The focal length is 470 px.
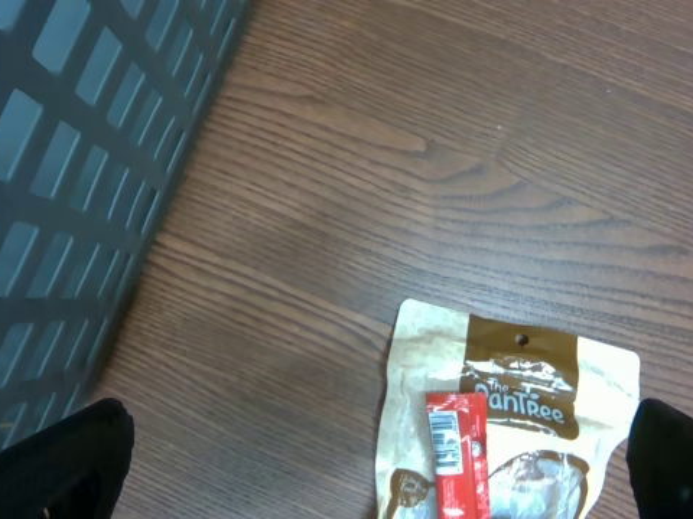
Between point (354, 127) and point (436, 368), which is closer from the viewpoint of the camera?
point (436, 368)

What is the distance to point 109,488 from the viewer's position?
0.09 meters

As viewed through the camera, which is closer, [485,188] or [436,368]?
[436,368]

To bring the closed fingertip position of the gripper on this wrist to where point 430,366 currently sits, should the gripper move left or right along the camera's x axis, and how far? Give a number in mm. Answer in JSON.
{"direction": "right", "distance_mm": 46}

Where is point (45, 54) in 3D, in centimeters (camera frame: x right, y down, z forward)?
(-9.3, -6.3, 14.9)

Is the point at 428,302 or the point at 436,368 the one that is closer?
the point at 436,368

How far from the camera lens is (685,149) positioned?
304mm

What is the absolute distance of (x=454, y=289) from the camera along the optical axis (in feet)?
0.97

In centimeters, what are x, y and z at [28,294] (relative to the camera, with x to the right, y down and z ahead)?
(-12.1, 1.4, 18.5)

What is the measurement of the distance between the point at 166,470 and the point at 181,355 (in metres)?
0.07

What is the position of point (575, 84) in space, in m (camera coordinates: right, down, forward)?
(0.157, -0.120, 0.311)

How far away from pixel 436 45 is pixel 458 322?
188 millimetres

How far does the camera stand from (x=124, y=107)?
0.672 feet

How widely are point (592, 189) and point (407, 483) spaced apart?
221 millimetres

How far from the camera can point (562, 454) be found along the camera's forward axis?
0.842 ft

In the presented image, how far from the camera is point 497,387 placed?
26.7 centimetres

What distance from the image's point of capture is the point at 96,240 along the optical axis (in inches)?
8.73

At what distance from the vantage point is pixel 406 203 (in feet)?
0.99

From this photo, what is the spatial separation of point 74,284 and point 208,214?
103 mm

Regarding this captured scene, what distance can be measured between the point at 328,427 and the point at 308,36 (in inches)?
10.11

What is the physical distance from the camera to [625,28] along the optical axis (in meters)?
0.32

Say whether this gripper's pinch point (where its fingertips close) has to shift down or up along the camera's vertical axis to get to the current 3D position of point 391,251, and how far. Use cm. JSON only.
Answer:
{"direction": "up", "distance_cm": 3.9}

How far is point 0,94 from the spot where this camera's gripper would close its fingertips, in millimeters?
138

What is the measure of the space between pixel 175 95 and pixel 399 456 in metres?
0.24

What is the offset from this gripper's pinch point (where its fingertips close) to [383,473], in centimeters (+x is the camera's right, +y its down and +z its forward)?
(1.8, 9.4, 18.3)
